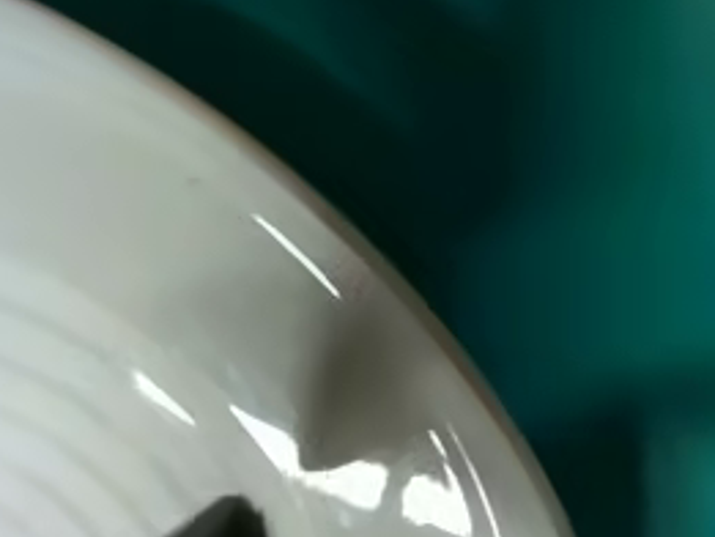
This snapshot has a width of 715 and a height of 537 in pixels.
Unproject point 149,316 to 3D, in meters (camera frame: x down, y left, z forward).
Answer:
(0.005, 0.023, 0.104)

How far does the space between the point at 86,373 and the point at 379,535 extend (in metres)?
0.039

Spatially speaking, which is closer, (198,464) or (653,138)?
(653,138)

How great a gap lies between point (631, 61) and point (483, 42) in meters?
0.016

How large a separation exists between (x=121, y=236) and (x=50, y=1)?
0.026m

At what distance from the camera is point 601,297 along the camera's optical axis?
9.7 centimetres

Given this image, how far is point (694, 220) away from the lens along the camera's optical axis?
0.301ft

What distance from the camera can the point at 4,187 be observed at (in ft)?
0.338

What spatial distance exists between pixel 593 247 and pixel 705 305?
0.014 meters

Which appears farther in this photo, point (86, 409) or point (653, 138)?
point (86, 409)

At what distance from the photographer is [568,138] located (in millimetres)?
92

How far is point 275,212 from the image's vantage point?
96mm

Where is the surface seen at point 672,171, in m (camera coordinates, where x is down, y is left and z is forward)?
(-0.010, -0.034, 0.091)

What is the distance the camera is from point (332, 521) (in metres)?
0.108

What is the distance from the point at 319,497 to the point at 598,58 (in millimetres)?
59

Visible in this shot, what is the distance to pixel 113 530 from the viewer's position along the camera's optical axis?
0.118 meters

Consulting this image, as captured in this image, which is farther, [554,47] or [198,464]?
[198,464]

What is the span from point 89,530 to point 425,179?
6.2 cm

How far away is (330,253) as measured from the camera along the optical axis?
96 mm

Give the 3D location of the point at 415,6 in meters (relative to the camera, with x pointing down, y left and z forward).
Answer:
(-0.027, -0.006, 0.091)

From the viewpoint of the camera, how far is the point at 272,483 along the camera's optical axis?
108 millimetres
